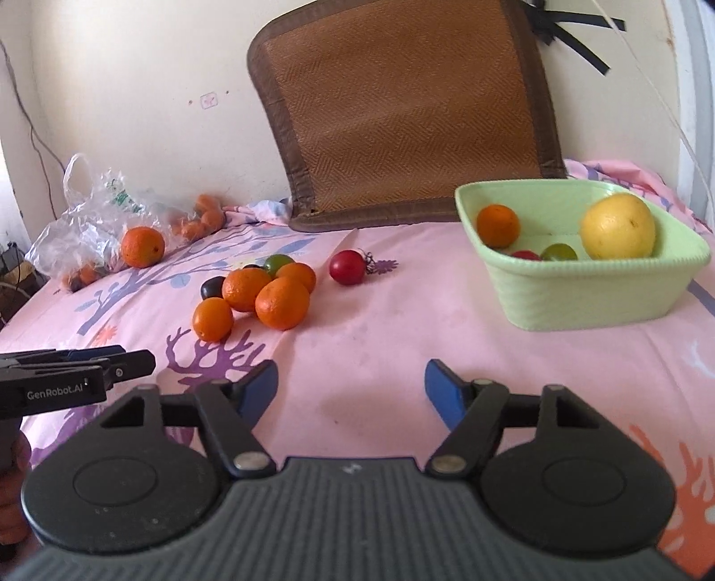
<question>From the camera, how far is the spot at [342, 55]? Report lengths in millimeters.</question>
<answer>It's 358 mm away.</answer>
<question>Give me the depth of the spot at [393, 146]. Report lengths in millimeters.</question>
<answer>Approximately 408 mm.</answer>
<question>how far away is the spot at [574, 42] from the camera in this shot
Report lengths in millimeters.</question>
<answer>Roughly 272 mm.</answer>
<question>Let me know whether the spot at [488, 407] is farther from the camera than 40 mm.</question>
<answer>yes</answer>
<question>Taking depth into account, what's the distance between the spot at [574, 42] and the spot at [342, 55]? Report lengths in millimeters.</question>
<answer>Around 318 mm.</answer>
<question>Tell me how far into the scene the spot at [223, 283] sits, measured from the camera. Report lengths in millimeters.</question>
<answer>Around 245 mm.</answer>
<question>which is deeper the spot at [468, 81] or the spot at [608, 268]</question>
<answer>The spot at [468, 81], by depth.</answer>
